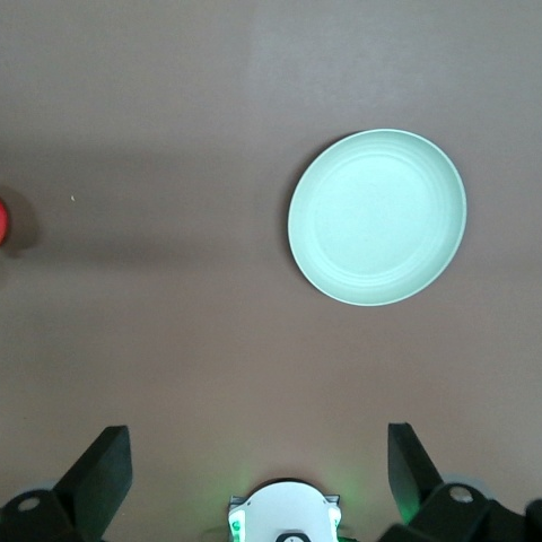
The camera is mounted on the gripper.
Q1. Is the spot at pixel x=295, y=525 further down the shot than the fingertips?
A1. yes

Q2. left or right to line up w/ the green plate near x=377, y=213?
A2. right

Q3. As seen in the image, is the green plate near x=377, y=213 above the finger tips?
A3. yes

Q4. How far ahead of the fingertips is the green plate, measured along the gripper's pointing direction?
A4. 409 millimetres

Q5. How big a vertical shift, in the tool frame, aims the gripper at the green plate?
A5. 88 millimetres up

